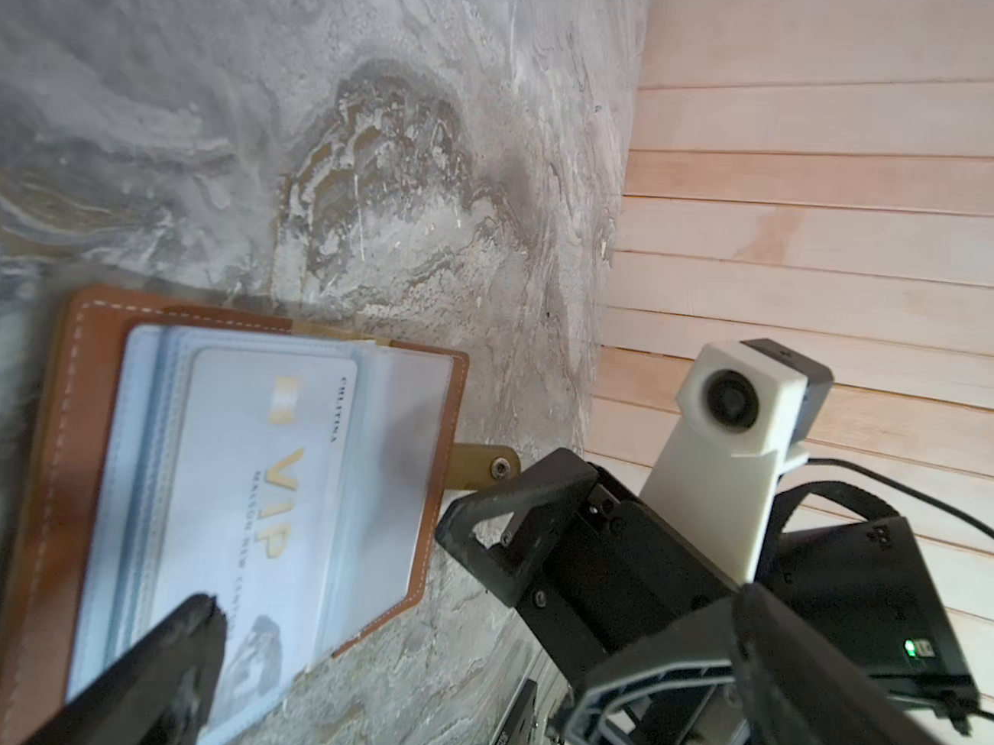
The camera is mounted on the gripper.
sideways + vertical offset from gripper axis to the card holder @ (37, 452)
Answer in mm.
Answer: left by 75 millimetres; up by 28 millimetres
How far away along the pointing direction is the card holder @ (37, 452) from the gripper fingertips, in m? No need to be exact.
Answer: 0.01 metres
